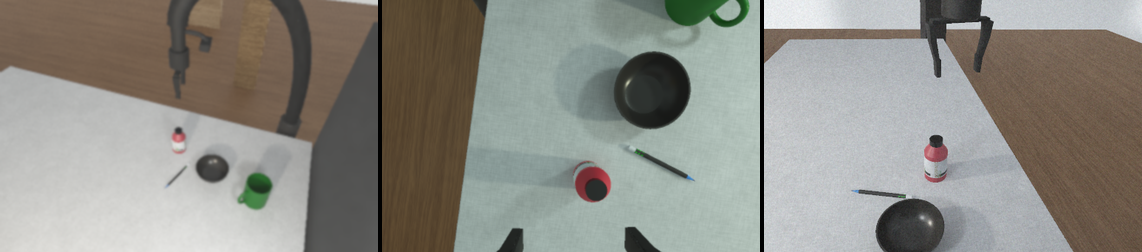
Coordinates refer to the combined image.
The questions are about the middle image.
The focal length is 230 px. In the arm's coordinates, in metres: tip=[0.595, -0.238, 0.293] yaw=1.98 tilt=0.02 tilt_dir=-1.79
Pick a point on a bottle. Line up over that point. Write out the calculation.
Bottle: at (591, 182)
Where the gripper would land: (566, 173)
Gap right in the image ≈ 0.032 m
Gap up in the image ≈ 0.008 m (as if seen from straight overhead; perspective puts the point's pixel below the landing spot)
Image right, in the arm's axes = (cos(yaw), sin(yaw)) = (cos(1.98), sin(1.98)) = (-0.398, 0.917)
Image up, in the arm's axes = (-sin(yaw), cos(yaw)) = (-0.917, -0.398)
Move = gap right × image right + gap up × image up = 0.032 × (-0.398, 0.917) + 0.008 × (-0.917, -0.398) = (-0.020, 0.026) m
Target = tip + move = (0.595, -0.238) + (-0.020, 0.026) = (0.575, -0.212) m
Distance to move = √((-0.020)² + 0.026²) = 0.033 m
Already lined up (within 0.02 m)? 0.033 ≥ 0.02, so no
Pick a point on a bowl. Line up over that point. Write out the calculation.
Bowl: at (652, 90)
Where the gripper would land: (566, 173)
Gap right in the image ≈ 0.152 m
Gap up in the image ≈ 0.145 m
Image right, in the arm's axes = (cos(yaw), sin(yaw)) = (cos(1.98), sin(1.98)) = (-0.398, 0.917)
Image up, in the arm's axes = (-sin(yaw), cos(yaw)) = (-0.917, -0.398)
Move = gap right × image right + gap up × image up = 0.152 × (-0.398, 0.917) + 0.145 × (-0.917, -0.398) = (-0.193, 0.082) m
Target = tip + move = (0.595, -0.238) + (-0.193, 0.082) = (0.402, -0.156) m
Distance to move = √((-0.193)² + 0.082²) = 0.210 m
Already lined up (within 0.02 m)? 0.210 ≥ 0.02, so no
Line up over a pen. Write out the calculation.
Pen: at (659, 162)
Where the gripper would land: (566, 173)
Gap right in the image ≈ 0.166 m
Gap up in the image ≈ 0.018 m
Image right, in the arm's axes = (cos(yaw), sin(yaw)) = (cos(1.98), sin(1.98)) = (-0.398, 0.917)
Image up, in the arm's axes = (-sin(yaw), cos(yaw)) = (-0.917, -0.398)
Move = gap right × image right + gap up × image up = 0.166 × (-0.398, 0.917) + 0.018 × (-0.917, -0.398) = (-0.083, 0.145) m
Target = tip + move = (0.595, -0.238) + (-0.083, 0.145) = (0.512, -0.093) m
Distance to move = √((-0.083)² + 0.145²) = 0.167 m
Already lined up (within 0.02 m)? 0.167 ≥ 0.02, so no
